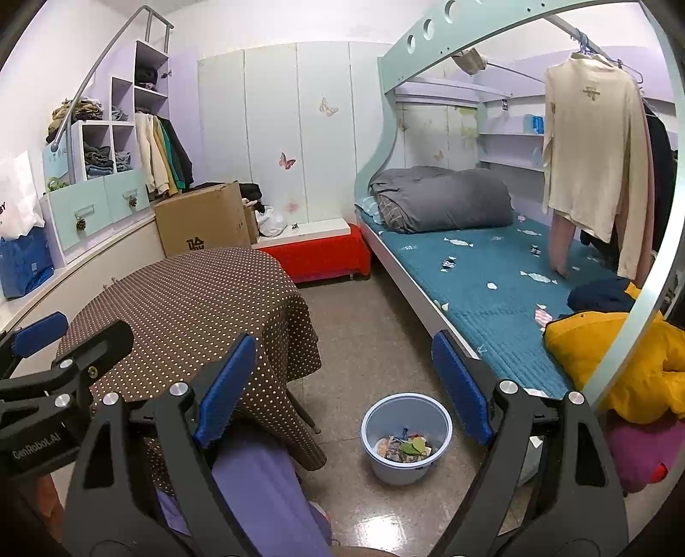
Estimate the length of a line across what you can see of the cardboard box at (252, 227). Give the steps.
Physical size ~ 25.0 cm
Edge pixels: (248, 206), (255, 243)
Size in the image = sqrt((255 - 248)**2 + (243 - 206)**2) = 38 px
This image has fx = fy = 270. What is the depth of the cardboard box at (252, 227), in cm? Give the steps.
Depth = focal length * physical size / size in the image = 270 * 25.0 / 38 = 177.6 cm
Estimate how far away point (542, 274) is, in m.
0.896
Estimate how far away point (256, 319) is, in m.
0.365
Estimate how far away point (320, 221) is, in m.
2.003
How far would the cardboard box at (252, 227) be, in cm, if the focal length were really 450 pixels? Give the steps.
Depth = focal length * physical size / size in the image = 450 * 25.0 / 38 = 296.1 cm
